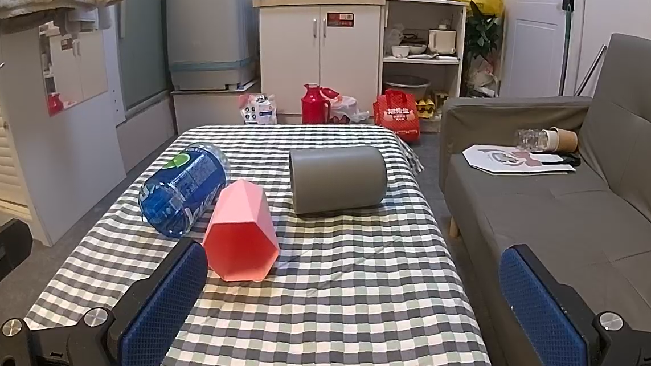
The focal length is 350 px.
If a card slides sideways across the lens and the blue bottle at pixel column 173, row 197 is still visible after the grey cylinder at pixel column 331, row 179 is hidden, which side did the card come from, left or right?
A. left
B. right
B. right
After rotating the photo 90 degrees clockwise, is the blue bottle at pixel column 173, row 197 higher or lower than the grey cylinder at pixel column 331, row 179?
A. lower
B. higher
B. higher
